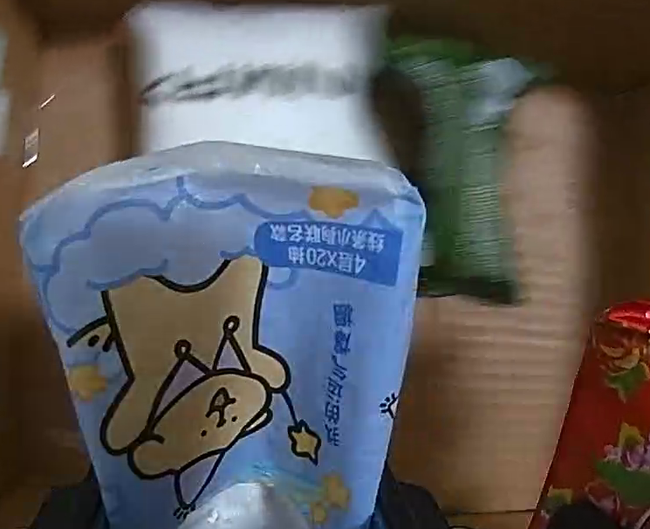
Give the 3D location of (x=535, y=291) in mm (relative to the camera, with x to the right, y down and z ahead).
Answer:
(109, 13, 262)

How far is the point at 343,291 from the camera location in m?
0.07

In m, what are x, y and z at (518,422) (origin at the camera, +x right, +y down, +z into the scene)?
(0.105, 0.081, 0.263)

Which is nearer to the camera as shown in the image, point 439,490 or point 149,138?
point 149,138

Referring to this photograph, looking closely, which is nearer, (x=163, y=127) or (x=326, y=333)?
(x=326, y=333)

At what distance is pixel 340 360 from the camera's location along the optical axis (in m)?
0.08

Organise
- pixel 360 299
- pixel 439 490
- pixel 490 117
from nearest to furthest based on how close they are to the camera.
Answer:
pixel 360 299, pixel 490 117, pixel 439 490

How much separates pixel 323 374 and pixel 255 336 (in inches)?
0.46

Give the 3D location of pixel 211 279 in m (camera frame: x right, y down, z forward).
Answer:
(-0.016, 0.002, 0.072)

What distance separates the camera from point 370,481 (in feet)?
0.27

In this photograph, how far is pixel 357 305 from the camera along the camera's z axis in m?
0.07

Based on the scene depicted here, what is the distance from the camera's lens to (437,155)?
8.21 inches

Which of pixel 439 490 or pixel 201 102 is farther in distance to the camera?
pixel 439 490

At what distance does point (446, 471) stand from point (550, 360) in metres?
0.08

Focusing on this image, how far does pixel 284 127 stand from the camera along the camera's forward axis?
18.7 centimetres

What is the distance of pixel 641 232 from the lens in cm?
25.6

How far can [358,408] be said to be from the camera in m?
0.08

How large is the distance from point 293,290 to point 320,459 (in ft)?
0.09

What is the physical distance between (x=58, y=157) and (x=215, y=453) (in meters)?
0.20

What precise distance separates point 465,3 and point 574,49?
6.7cm

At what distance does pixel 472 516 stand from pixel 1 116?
303mm

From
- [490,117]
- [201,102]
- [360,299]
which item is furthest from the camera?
[490,117]

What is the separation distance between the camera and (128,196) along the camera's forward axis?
6.7 cm
